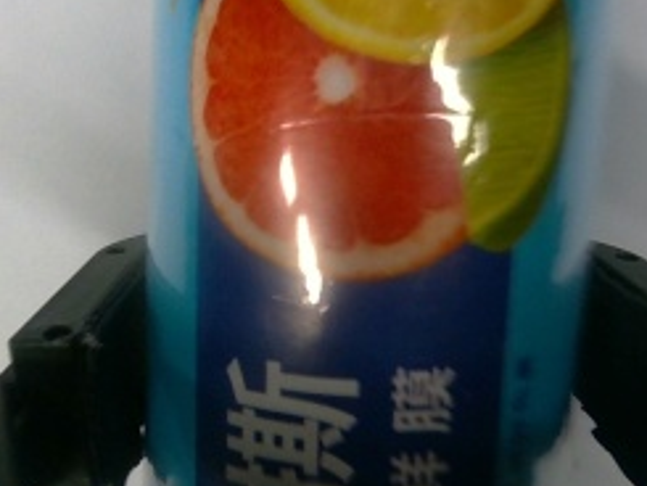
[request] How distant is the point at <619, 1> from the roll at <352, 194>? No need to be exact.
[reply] 9 cm
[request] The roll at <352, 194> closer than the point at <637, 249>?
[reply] yes
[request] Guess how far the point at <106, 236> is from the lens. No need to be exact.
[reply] 12 cm
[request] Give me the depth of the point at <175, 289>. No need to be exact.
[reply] 6 cm
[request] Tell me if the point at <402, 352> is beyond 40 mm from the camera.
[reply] yes
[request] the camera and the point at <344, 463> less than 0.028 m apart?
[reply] no
